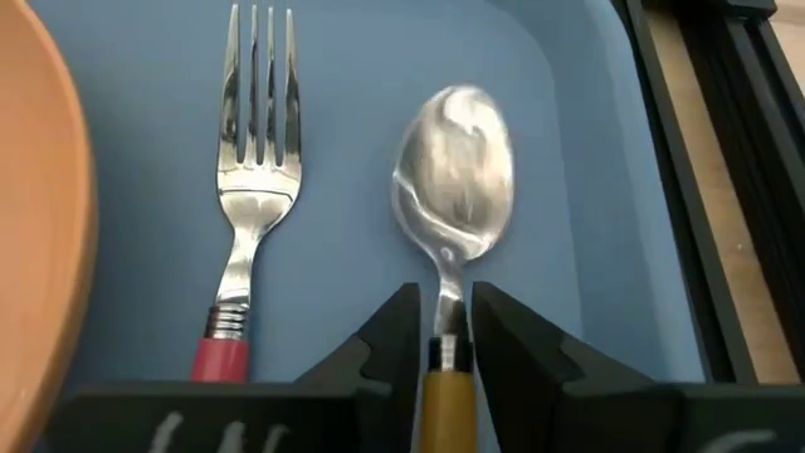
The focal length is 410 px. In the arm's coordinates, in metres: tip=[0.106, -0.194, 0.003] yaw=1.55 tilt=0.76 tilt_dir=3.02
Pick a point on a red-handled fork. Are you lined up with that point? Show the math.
Red-handled fork: pixel (252, 189)
Where the gripper would land, going straight down: (442, 296)
Error right in the picture ~ -0.055 m
Error up in the picture ~ 0.031 m
Picture right, in the arm's axes = (cos(yaw), sin(yaw)) = (cos(1.55), sin(1.55)) = (0.021, 1.000)
Picture up, in the arm's axes = (-sin(yaw), cos(yaw)) = (-1.000, 0.021)
Move = error right * picture right + error up * picture up = -0.055 * (0.021, 1.000) + 0.031 * (-1.000, 0.021) = (-0.032, -0.054) m
Goal = tip + move = (0.106, -0.194) + (-0.032, -0.054) = (0.074, -0.248) m
Distance to move = sqrt((-0.032)**2 + (-0.054)**2) = 0.063 m
Lined up (within 0.02 m)? 0.063 >= 0.02, so no
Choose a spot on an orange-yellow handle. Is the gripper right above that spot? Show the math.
Orange-yellow handle: pixel (449, 409)
Where the gripper would land, going straight down: (442, 296)
Error right in the picture ~ 0.001 m
Error up in the picture ~ -0.027 m
Picture right, in the arm's axes = (cos(yaw), sin(yaw)) = (cos(1.55), sin(1.55)) = (0.021, 1.000)
Picture up, in the arm's axes = (-sin(yaw), cos(yaw)) = (-1.000, 0.021)
Move = error right * picture right + error up * picture up = 0.001 * (0.021, 1.000) + (-0.027) * (-1.000, 0.021) = (0.027, 0.000) m
Goal = tip + move = (0.106, -0.194) + (0.027, 0.000) = (0.133, -0.194) m
Distance to move = sqrt(0.027**2 + 0.000**2) = 0.027 m
Lined up (within 0.02 m)? 0.027 >= 0.02, so no
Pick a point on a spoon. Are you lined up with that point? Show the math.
Spoon: pixel (455, 176)
Where the gripper would land, going straight down: (442, 296)
Error right in the picture ~ 0.003 m
Error up in the picture ~ 0.031 m
Picture right, in the arm's axes = (cos(yaw), sin(yaw)) = (cos(1.55), sin(1.55)) = (0.021, 1.000)
Picture up, in the arm's axes = (-sin(yaw), cos(yaw)) = (-1.000, 0.021)
Move = error right * picture right + error up * picture up = 0.003 * (0.021, 1.000) + 0.031 * (-1.000, 0.021) = (-0.031, 0.004) m
Goal = tip + move = (0.106, -0.194) + (-0.031, 0.004) = (0.075, -0.190) m
Distance to move = sqrt((-0.031)**2 + 0.004**2) = 0.031 m
Lined up (within 0.02 m)? 0.031 >= 0.02, so no
